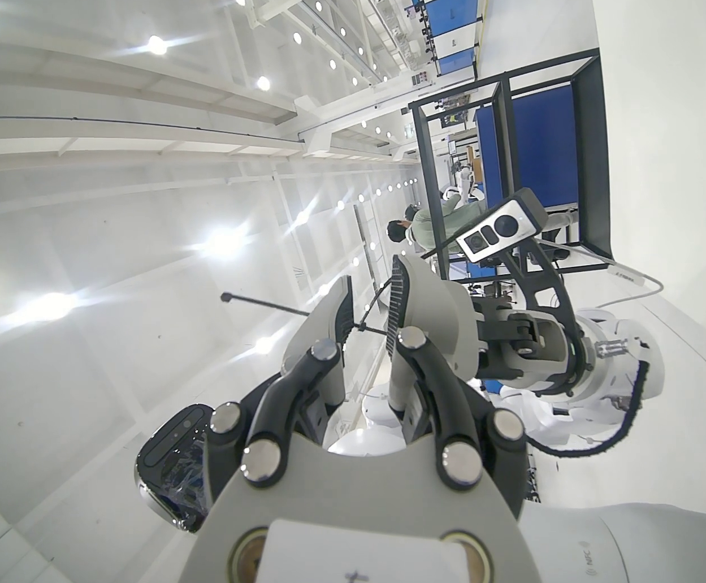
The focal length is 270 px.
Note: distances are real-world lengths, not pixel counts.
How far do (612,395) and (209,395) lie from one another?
14.864 ft

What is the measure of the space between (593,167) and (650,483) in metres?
1.816

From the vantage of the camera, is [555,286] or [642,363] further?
[555,286]

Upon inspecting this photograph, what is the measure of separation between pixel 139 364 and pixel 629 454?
4783mm

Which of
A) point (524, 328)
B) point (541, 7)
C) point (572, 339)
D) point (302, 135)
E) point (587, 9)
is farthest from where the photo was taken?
point (302, 135)

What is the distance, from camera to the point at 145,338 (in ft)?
11.116

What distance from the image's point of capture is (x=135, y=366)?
10.903ft

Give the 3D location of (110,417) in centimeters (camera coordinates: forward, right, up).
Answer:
(318.5, -292.7, -153.4)

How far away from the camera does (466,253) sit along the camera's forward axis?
241 millimetres

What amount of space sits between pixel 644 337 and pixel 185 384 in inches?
177.53

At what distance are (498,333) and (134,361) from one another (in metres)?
4.289

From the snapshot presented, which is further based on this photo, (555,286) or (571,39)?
(571,39)

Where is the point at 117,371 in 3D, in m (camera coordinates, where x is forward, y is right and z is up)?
(3.192, -2.820, -0.965)

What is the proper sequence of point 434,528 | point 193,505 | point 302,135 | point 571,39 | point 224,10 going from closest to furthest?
point 434,528 < point 193,505 < point 571,39 < point 224,10 < point 302,135

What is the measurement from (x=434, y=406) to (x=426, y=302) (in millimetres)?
40

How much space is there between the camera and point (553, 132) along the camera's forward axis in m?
1.211

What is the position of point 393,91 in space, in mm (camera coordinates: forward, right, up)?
(4583, 775, 3611)

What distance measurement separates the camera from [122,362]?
3.219 metres

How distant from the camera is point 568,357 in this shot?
0.192 m

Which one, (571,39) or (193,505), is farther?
(571,39)

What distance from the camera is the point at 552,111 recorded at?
46.32 inches

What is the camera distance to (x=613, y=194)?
0.495m

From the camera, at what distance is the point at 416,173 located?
7.694 metres
